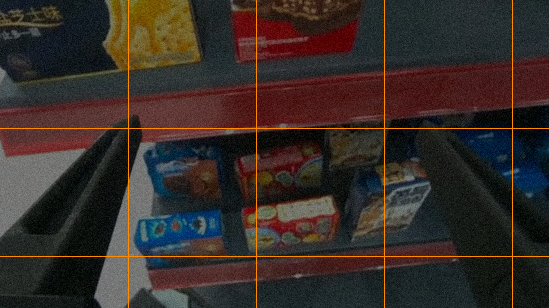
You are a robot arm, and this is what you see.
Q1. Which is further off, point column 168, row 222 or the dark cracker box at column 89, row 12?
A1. point column 168, row 222

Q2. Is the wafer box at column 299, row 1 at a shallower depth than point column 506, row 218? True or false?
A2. false

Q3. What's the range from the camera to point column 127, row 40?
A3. approximately 262mm

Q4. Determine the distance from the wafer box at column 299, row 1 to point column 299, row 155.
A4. approximately 373mm

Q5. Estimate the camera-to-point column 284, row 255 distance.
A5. approximately 598mm

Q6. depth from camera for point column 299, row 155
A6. approximately 606mm

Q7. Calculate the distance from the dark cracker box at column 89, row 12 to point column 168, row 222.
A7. approximately 371mm

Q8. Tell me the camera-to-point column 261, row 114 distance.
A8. approximately 288mm

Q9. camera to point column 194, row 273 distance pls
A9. approximately 596mm

